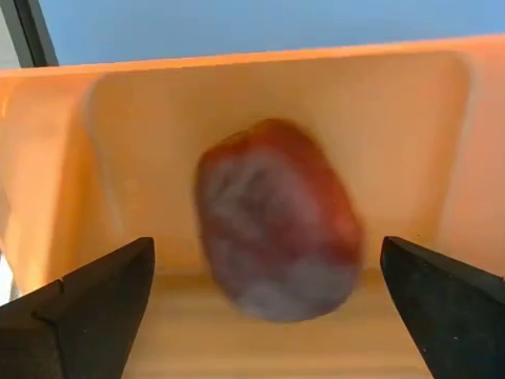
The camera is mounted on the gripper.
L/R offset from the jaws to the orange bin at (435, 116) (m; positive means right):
0.076
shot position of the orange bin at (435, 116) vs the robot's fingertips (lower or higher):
higher
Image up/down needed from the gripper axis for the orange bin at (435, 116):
up
